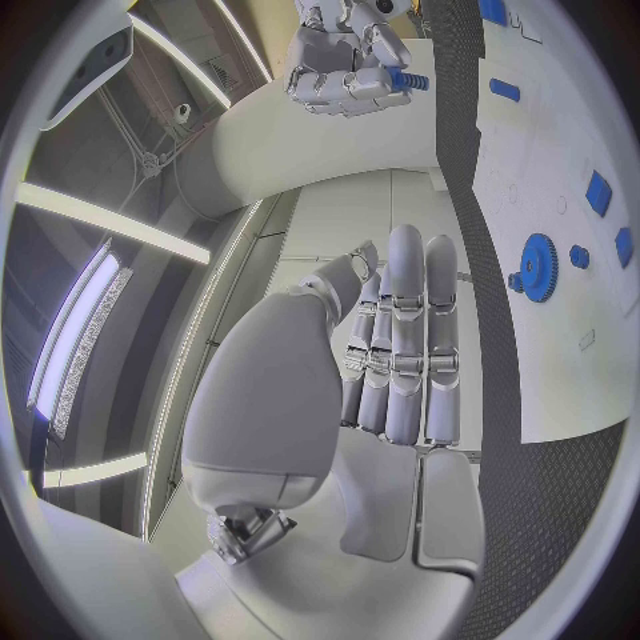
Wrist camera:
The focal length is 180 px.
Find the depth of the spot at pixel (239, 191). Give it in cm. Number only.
138.2
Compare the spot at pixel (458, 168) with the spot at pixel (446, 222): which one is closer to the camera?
spot at pixel (458, 168)
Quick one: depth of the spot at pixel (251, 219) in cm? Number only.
187.5
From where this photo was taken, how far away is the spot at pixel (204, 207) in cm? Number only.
148.3
